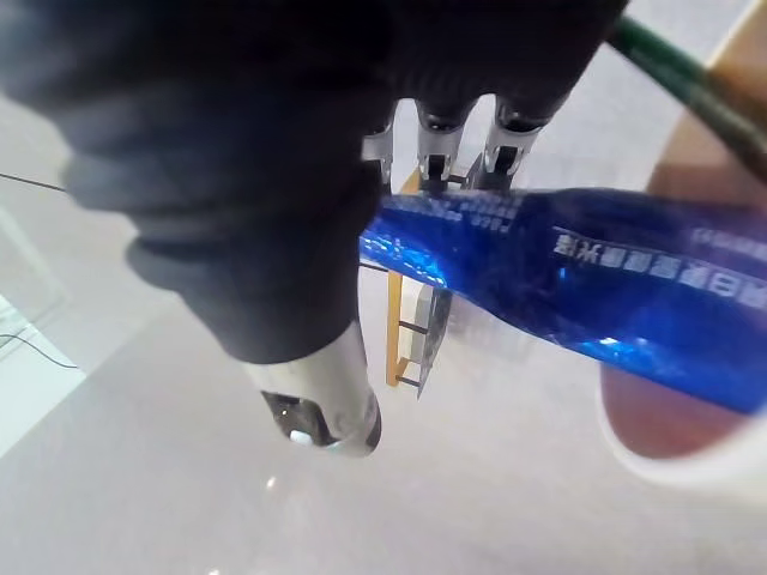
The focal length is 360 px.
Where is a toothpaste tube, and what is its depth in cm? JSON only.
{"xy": [645, 284], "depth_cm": 8.9}
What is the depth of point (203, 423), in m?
1.04
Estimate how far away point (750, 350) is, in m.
0.07
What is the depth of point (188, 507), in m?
0.96
